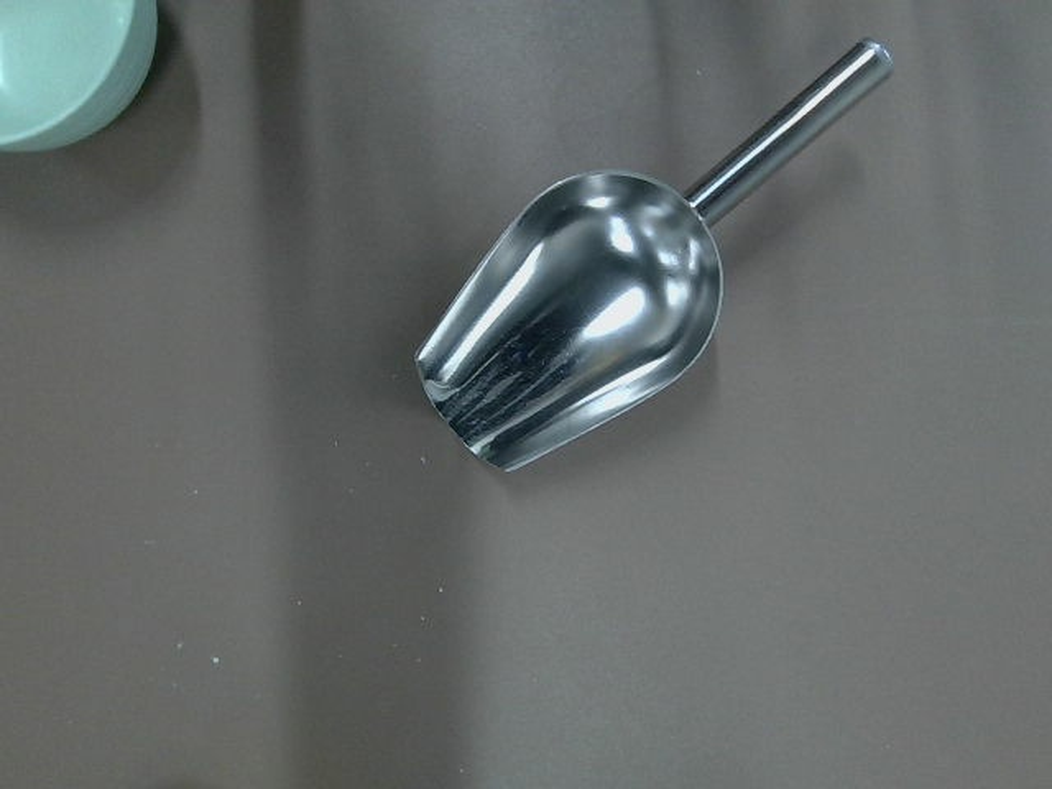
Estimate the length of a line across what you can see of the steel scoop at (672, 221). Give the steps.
True span ~ 21.1 cm
Opposite edges: (458, 436), (809, 85)
Apparent span = sqrt((809 - 458)**2 + (436 - 85)**2) = 496 px
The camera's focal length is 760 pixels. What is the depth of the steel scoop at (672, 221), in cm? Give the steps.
Depth = focal length * true span / apparent span = 760 * 21.1 / 496 = 32.3 cm
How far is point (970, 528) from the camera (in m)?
0.344
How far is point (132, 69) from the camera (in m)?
0.338
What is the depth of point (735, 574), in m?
0.352
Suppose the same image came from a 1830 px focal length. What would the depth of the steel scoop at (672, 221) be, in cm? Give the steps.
Depth = focal length * true span / apparent span = 1830 * 21.1 / 496 = 77.8 cm
